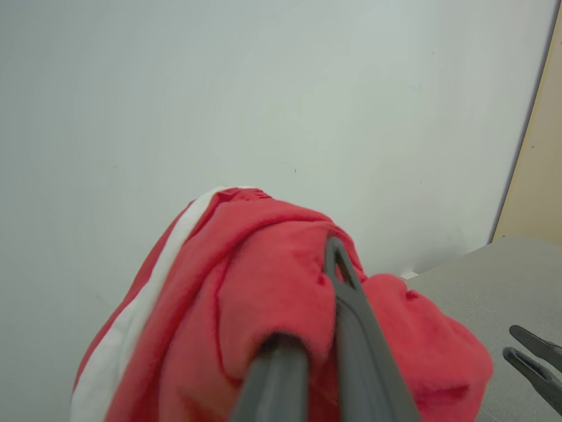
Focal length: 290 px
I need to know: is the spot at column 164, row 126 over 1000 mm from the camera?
no
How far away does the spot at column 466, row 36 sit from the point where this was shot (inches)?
About 35.2 in from the camera.
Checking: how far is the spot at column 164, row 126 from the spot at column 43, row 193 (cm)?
Close to 21.1 cm.
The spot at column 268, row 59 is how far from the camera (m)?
I'd estimate 0.593 m.
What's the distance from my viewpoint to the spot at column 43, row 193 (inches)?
It's 18.3 in away.
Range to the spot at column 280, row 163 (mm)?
Roughly 668 mm from the viewpoint.
